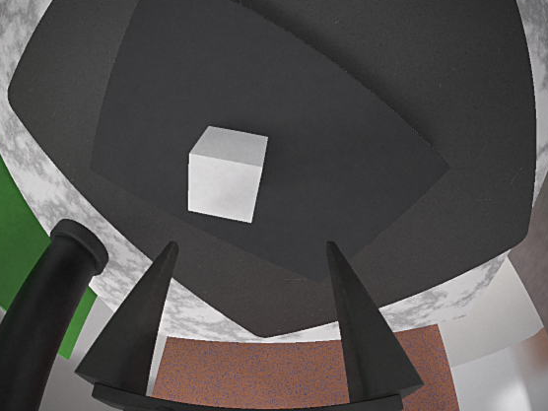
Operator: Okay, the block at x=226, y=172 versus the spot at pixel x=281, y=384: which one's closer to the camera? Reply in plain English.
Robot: Of the block at x=226, y=172 and the spot at pixel x=281, y=384, the camera is closer to the block at x=226, y=172.
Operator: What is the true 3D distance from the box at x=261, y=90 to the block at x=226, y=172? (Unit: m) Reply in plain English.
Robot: The straight-line distance between the box at x=261, y=90 and the block at x=226, y=172 is 0.052 metres.
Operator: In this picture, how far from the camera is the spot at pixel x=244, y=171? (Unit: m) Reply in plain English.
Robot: The spot at pixel x=244, y=171 has a depth from the camera of 0.131 metres.
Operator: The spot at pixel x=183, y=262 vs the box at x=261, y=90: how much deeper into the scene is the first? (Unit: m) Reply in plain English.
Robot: Along the optical axis, the spot at pixel x=183, y=262 lies beyond the box at x=261, y=90 by 0.148 metres.
